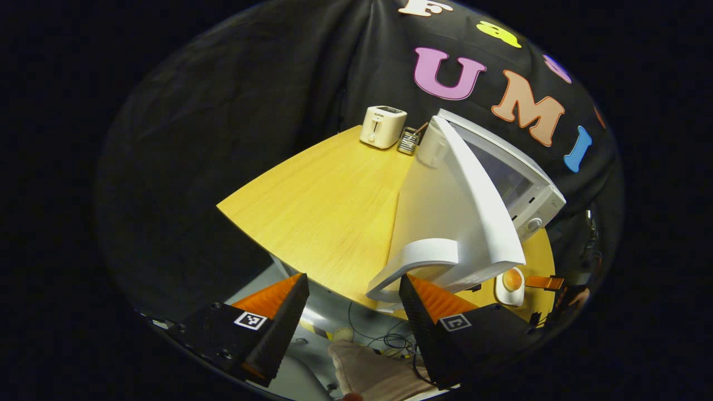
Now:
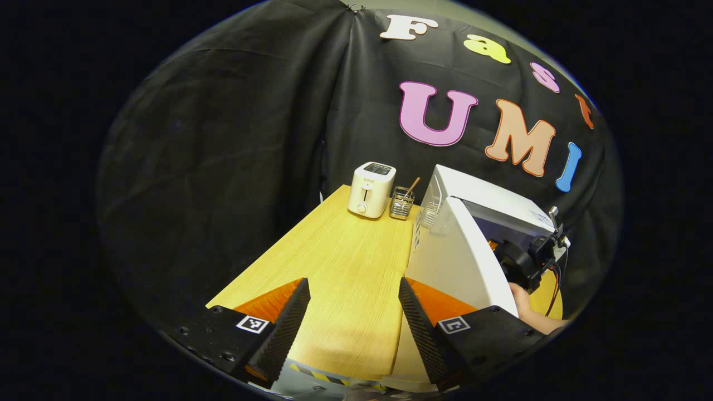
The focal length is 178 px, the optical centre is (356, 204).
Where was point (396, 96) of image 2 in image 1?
[411, 57]
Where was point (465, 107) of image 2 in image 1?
[474, 71]
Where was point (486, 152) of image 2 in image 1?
[492, 110]
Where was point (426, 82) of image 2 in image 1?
[439, 49]
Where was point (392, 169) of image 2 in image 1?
[403, 112]
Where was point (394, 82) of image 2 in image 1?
[410, 47]
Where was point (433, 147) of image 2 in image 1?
[444, 100]
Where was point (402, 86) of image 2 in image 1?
[417, 50]
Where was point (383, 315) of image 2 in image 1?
[371, 217]
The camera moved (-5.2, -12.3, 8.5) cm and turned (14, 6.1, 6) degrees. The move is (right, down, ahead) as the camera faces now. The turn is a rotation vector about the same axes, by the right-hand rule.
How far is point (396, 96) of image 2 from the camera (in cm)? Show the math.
In image 1: (411, 57)
Lens distortion: too large to triangulate
Depth ~ 60.4 cm
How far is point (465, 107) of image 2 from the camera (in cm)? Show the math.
In image 1: (474, 71)
Lens distortion: too large to triangulate
Depth ~ 48.9 cm
